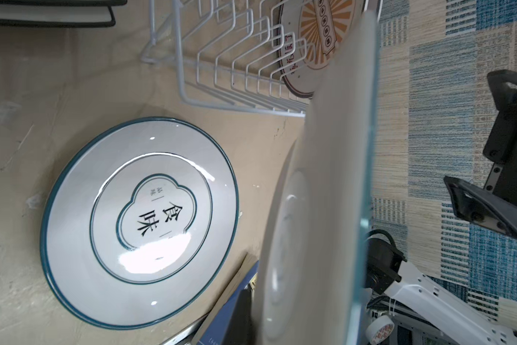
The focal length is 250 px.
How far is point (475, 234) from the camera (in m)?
0.636
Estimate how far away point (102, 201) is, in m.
0.231
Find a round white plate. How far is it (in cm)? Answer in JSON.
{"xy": [140, 216], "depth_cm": 25.7}
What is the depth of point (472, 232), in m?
0.640
